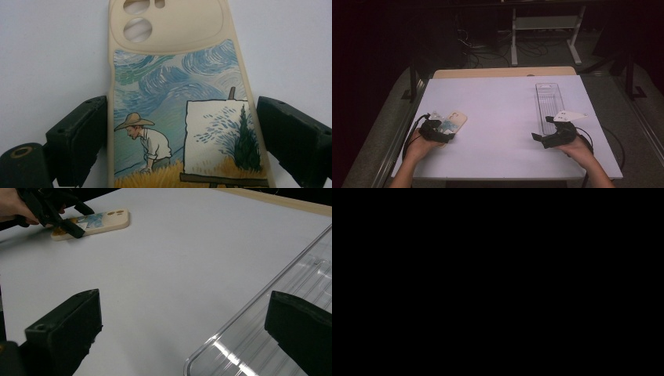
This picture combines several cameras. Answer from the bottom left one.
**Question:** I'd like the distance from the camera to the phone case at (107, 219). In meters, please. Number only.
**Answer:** 0.380

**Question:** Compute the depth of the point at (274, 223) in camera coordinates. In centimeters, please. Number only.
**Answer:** 30.0

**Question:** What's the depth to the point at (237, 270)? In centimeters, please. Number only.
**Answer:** 23.9

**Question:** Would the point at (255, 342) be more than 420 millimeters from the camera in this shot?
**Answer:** No.

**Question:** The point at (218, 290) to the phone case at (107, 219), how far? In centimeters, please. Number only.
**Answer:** 29.6

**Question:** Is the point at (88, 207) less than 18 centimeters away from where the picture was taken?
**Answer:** No.

